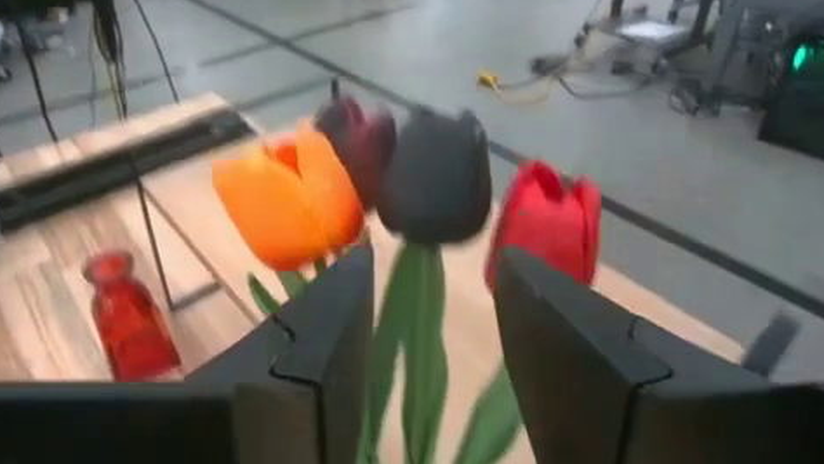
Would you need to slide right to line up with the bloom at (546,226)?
yes
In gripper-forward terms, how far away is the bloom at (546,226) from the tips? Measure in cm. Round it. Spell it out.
six centimetres
